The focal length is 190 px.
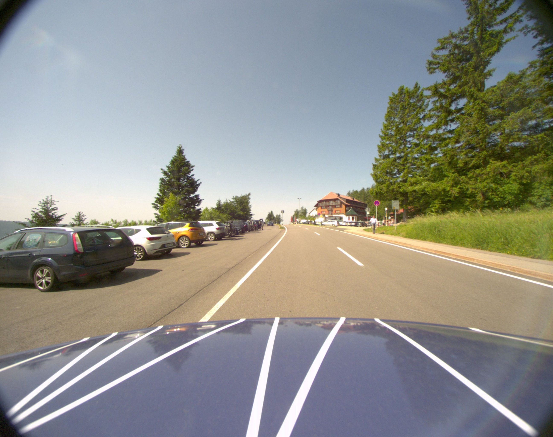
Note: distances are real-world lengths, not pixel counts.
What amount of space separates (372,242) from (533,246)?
671 centimetres

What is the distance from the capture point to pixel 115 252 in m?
5.30

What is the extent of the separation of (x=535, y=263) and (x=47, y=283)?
552 inches

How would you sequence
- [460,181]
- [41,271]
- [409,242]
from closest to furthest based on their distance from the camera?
[41,271] → [409,242] → [460,181]

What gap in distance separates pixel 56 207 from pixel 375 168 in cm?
3714

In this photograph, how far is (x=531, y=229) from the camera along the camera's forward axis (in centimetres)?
765

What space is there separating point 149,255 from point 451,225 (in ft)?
51.0

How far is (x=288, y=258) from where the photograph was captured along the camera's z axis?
26.8ft

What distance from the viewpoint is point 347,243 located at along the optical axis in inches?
494

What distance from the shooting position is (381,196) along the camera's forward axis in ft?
86.6

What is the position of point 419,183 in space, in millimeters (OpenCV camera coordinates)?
(16512, -4313, 22538)

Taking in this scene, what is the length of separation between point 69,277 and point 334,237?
51.0ft

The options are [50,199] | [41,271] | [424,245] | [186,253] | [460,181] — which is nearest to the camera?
[41,271]

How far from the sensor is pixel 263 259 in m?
8.14

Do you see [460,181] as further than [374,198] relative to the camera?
No

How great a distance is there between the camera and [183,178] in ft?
79.6

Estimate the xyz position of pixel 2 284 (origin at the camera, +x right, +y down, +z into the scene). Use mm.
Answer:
(-6616, 1527, 4674)

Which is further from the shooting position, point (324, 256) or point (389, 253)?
point (389, 253)

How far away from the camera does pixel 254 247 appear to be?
11474mm

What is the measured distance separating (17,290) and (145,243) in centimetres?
323

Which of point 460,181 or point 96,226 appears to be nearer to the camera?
point 460,181

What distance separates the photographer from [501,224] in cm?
859

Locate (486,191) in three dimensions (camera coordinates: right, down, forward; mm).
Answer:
(17162, -2407, 15910)
